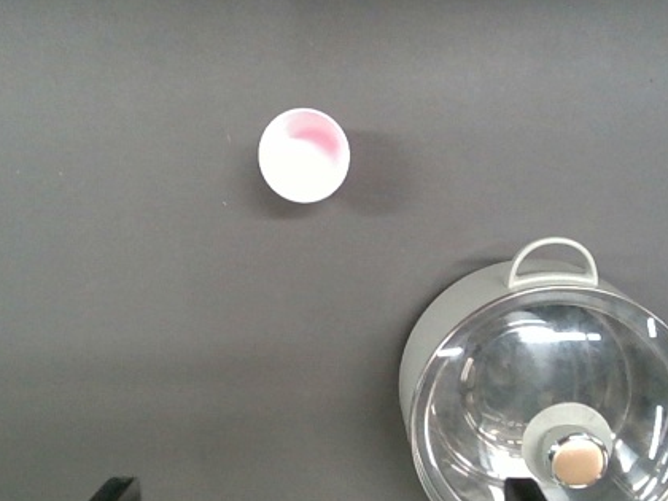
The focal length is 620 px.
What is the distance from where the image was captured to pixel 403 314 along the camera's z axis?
2.021 feet

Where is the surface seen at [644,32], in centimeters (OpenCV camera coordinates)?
(28.8, -20.2, 56.9)

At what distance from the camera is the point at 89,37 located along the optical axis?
59.5 centimetres

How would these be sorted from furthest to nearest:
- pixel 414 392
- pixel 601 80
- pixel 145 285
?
pixel 145 285 > pixel 601 80 > pixel 414 392

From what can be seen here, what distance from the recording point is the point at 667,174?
23.02 inches

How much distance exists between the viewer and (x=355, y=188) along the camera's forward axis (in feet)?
1.976

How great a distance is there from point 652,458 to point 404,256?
28.6cm

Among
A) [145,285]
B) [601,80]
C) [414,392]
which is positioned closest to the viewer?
[414,392]

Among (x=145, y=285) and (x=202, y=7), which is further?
(x=145, y=285)

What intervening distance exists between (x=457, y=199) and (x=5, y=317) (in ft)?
1.555

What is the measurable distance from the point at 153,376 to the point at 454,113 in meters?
0.401

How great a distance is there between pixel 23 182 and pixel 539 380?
54.1 cm

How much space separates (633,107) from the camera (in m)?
0.578

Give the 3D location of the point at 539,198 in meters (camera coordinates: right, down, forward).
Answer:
(0.200, -0.050, 0.594)

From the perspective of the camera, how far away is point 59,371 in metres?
0.641

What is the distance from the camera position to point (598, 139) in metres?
0.584

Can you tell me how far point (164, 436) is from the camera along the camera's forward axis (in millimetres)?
645

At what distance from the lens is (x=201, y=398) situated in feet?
2.091

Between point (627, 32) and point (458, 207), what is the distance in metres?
0.222

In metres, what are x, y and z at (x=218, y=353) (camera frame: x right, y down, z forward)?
(-0.118, 0.107, 0.630)

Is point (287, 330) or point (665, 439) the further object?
point (287, 330)

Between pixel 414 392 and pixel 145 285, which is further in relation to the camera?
pixel 145 285

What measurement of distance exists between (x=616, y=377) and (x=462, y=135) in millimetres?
267
